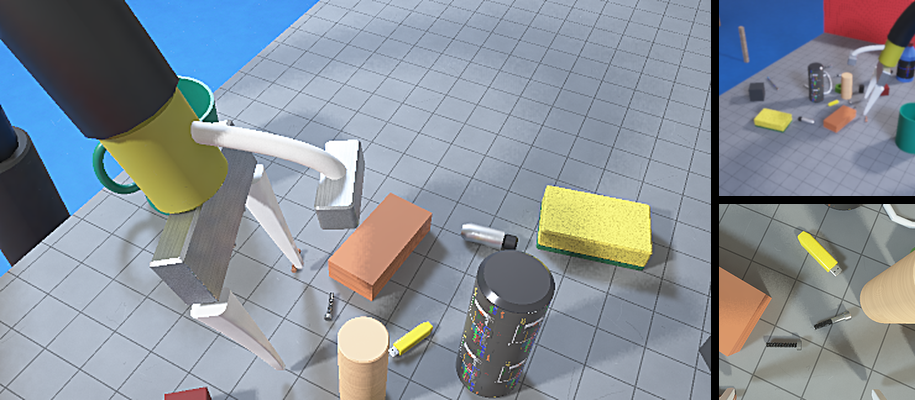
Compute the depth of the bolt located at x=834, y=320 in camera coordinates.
163 millimeters
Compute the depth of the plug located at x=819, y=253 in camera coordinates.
165 millimeters
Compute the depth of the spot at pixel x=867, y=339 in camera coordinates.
169 millimeters
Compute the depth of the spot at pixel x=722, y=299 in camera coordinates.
142 millimeters
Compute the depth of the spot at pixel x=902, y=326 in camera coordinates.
171 millimeters
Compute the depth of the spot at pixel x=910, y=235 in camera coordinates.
179 millimeters
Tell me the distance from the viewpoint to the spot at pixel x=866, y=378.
166 millimeters
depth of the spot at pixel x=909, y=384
167 millimeters
